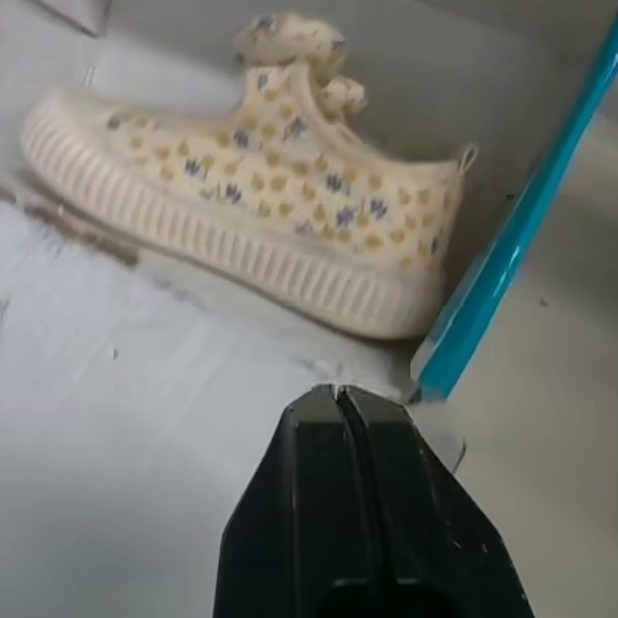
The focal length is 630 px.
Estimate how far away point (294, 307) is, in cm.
24.3
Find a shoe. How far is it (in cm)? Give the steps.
Position in the image: (265, 194)
Opposite edges: (210, 265), (302, 61)
Apparent span = √((302 - 210)² + (265 - 61)²) = 224 px
True span ≈ 8.0 cm
Distance from the camera = focal length × true span / apparent span = 630 × 8.0 / 224 = 22.5 cm
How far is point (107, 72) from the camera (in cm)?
27.9
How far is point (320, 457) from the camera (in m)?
0.071
